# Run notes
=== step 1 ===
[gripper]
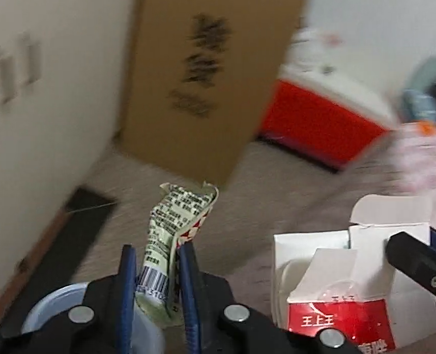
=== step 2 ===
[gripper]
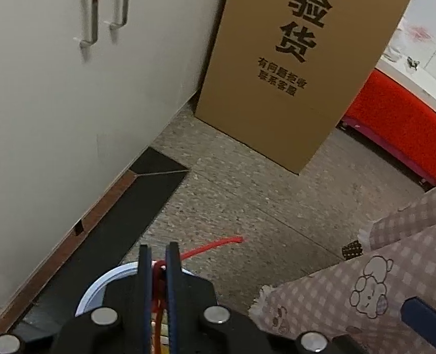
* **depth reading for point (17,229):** 17.9 in
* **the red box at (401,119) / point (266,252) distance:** 31.9 in
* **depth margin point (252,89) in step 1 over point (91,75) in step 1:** 7.4 in
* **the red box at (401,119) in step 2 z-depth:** 44.3 in
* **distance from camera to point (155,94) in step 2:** 29.1 in
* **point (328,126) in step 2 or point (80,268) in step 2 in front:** Point (80,268) in step 2
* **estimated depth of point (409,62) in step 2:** 45.7 in
